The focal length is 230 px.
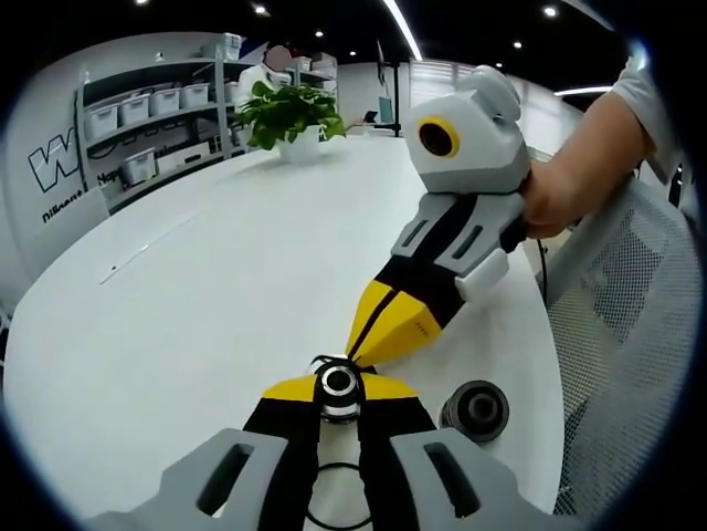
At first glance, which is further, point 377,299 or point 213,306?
point 213,306

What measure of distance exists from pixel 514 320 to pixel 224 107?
2.65 meters

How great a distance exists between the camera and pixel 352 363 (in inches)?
5.02

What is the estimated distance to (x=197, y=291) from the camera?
0.21 meters

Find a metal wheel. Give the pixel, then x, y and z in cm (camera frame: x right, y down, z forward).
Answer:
(339, 382), at (-0.5, 6.4, 12.4)

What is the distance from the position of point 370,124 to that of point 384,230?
181.0cm

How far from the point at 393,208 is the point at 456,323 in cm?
24.4

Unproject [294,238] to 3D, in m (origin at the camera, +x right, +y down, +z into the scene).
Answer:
(-0.069, -0.040, 0.292)

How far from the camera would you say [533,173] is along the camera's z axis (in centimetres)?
11.7

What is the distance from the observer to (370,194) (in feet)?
1.41

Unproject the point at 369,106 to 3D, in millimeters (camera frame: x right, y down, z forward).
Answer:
(480, -3744, 4417)

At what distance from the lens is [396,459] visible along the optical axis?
0.155ft

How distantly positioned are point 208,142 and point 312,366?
9.216ft

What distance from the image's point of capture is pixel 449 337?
16.6 centimetres

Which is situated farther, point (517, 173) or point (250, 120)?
point (250, 120)

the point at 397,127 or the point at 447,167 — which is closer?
the point at 447,167

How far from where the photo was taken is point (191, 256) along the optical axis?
264 millimetres

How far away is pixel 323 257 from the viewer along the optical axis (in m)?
0.26
